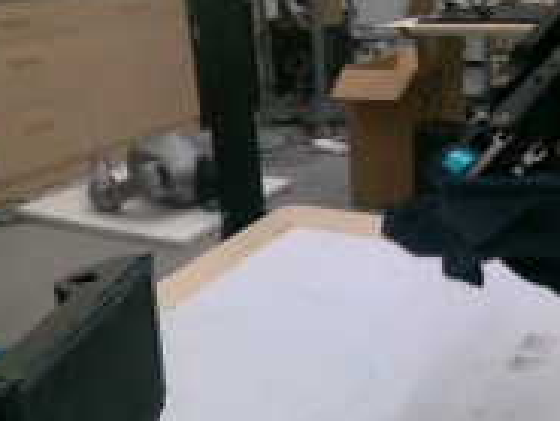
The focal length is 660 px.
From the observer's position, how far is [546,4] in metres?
2.12

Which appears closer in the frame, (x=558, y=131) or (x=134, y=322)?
(x=134, y=322)

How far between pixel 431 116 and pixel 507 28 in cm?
61.2

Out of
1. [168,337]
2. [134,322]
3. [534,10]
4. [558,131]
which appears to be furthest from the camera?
[534,10]

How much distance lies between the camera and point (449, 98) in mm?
2505

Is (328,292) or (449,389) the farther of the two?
(328,292)

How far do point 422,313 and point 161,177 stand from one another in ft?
6.81

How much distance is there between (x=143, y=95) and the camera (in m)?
3.43

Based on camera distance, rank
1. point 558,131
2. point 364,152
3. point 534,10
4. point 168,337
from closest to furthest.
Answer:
point 558,131
point 168,337
point 534,10
point 364,152

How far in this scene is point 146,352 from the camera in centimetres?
9.1

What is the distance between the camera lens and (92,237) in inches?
98.58

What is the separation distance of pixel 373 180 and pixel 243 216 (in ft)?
3.26

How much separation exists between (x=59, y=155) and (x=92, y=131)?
8.35 inches

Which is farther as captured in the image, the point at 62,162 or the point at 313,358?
the point at 62,162

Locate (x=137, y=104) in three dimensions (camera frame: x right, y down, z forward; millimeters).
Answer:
(-690, -518, 3415)

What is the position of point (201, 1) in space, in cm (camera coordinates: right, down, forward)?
(-16.0, -43.9, 145.3)

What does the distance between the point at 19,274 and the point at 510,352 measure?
2078 millimetres

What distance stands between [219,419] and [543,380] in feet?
0.71

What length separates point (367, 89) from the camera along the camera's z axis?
7.575 ft

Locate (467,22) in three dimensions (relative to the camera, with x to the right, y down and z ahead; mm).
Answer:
(569, -563, 1966)

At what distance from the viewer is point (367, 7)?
423.4 centimetres

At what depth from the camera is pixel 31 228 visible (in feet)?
8.70

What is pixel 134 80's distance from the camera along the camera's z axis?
132.88 inches
